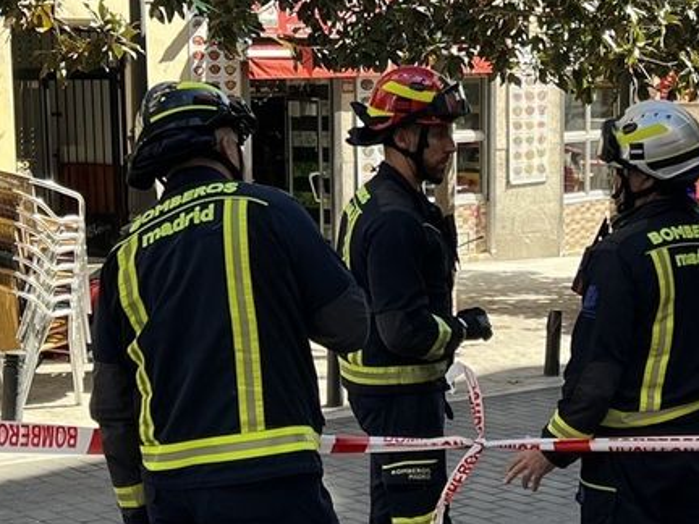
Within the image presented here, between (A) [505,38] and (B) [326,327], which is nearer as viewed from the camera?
(B) [326,327]

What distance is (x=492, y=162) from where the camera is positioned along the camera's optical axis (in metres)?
20.1

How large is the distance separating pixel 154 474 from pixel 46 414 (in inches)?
218

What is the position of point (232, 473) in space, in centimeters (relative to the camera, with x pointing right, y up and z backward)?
(-28, -51, -336)

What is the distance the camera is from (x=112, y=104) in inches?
685

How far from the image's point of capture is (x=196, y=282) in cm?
339

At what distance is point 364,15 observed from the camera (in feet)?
36.0

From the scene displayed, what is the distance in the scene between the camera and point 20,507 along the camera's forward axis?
22.5 feet

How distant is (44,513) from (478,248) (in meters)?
13.9

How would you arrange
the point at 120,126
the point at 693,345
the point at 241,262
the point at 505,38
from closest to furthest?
the point at 241,262 < the point at 693,345 < the point at 505,38 < the point at 120,126

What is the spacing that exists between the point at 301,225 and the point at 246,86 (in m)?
14.3

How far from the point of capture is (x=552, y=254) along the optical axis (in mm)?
21241

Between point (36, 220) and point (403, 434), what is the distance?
5.85 metres

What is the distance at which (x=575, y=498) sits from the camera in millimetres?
7158

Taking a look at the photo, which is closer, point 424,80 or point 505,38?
point 424,80

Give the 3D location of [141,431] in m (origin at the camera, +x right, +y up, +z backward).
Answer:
(-0.53, -0.43, -3.56)

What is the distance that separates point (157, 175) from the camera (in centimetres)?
361

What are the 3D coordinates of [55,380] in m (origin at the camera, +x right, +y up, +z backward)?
(-2.11, -0.84, -9.98)

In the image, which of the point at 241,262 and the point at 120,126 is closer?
the point at 241,262

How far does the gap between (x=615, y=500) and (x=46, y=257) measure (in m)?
6.10

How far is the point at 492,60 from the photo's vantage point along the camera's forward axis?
11.3 m

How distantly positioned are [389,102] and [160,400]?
1.31 meters

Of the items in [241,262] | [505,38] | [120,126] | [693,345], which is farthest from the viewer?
[120,126]
